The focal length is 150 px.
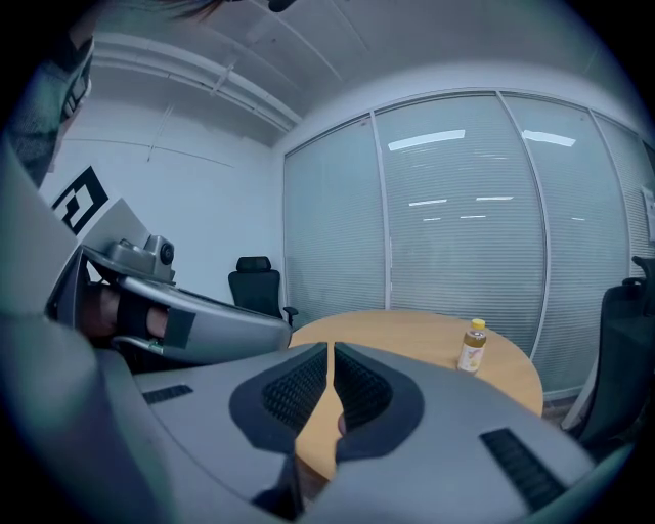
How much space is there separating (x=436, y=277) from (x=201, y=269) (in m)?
1.877

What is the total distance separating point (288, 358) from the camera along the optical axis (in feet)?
0.247

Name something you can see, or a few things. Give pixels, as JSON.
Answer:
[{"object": "bottle", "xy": [471, 346]}]

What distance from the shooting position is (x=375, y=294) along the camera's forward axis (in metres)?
1.110

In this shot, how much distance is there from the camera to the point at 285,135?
153.0cm

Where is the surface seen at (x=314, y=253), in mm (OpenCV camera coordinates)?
(-139, -124, 1392)

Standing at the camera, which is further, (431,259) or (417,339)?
(431,259)

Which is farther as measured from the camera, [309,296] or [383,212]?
[309,296]

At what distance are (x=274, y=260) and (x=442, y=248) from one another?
156.5 cm

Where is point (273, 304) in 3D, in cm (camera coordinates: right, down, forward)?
(-57.7, 38.6, 151.1)

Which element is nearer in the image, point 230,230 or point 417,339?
point 417,339

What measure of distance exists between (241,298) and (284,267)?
539 millimetres

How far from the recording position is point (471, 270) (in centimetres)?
74.4

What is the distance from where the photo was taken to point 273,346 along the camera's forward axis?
8.6 centimetres

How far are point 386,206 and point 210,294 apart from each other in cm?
168.6

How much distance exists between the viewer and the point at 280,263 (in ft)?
5.337

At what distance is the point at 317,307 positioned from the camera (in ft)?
4.650

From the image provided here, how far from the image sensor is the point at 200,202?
111.9 cm
